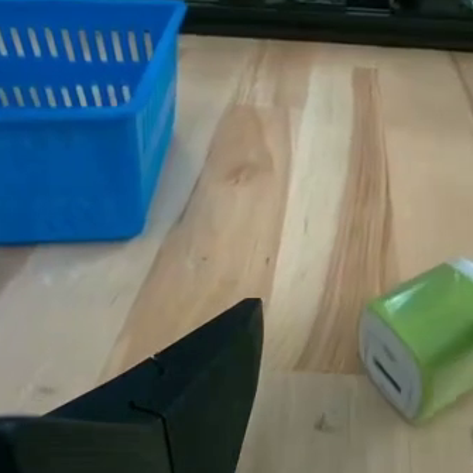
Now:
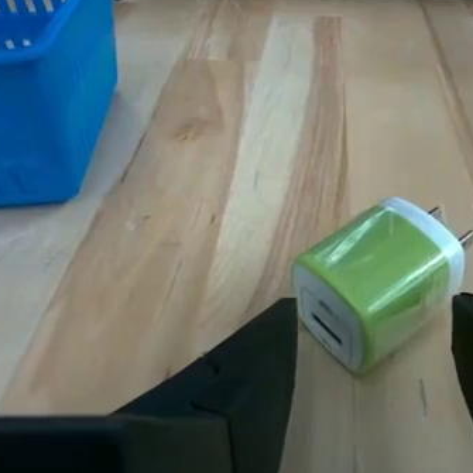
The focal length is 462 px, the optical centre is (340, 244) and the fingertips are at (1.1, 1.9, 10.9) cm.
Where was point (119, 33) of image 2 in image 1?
[178, 79]
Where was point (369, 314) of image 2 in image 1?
[429, 362]
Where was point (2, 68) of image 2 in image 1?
[95, 124]
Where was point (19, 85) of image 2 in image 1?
[109, 137]
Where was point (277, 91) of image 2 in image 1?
[321, 139]
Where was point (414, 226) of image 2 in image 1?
out of view
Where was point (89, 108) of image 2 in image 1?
[155, 152]
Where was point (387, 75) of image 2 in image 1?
[424, 127]
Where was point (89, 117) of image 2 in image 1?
[154, 160]
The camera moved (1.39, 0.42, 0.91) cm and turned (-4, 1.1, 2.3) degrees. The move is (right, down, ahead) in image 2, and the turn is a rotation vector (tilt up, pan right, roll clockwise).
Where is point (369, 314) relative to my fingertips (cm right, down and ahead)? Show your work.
Same point in image 1: (429, 362)
Lens distortion: small
Corrected for the turn = (429, 362) rotated by (4, -1.1, -2.3) degrees = (423, 324)
Shift in x = 423 - 369 = 54 px
Pixels from centre = 423 - 340 = 83 px
Depth = (focal length * move right - pixels from centre * move ahead) / shift = (462 * 1.39 - 83 * 0.91) / 54 = (642.18 - 75.53) / 54 = 566.65 / 54 = 10.5 cm
Right of the camera = (x - centre x) * depth / focal length = (369 - 340) * 10.5 / 462 = 0.7 cm
Down from the camera = (y - centre y) * depth / focal length = (314 - 244) * 10.5 / 462 = 1.6 cm
From the fingertips = (right, down, depth) - fingertips = (0.7, 1.6, 10.5) - (1.1, 1.9, 10.9) = (-0.4, -0.3, -0.4) cm
Between the fingers? yes
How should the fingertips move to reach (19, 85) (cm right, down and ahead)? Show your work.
Same point in image 1: (109, 137)
Lens distortion: small
Corrected for the turn = (109, 137) rotated by (4, -1.1, -2.3) degrees = (89, 111)
Shift in x = 89 - 19 = 70 px
Pixels from centre = 89 - 340 = -251 px
Depth = (focal length * move right - pixels from centre * move ahead) / shift = (462 * 1.39 - (-251) * 0.91) / 70 = (642.18 - (-228.41)) / 70 = 870.59 / 70 = 12.4 cm
Right of the camera = (x - centre x) * depth / focal length = (19 - 340) * 12.4 / 462 = -8.6 cm
Down from the camera = (y - centre y) * depth / focal length = (85 - 244) * 12.4 / 462 = -4.3 cm
From the fingertips = (right, down, depth) - fingertips = (-8.6, -4.3, 12.4) - (1.1, 1.9, 10.9) = (-9.7, -6.2, 1.5) cm
Between the fingers? no
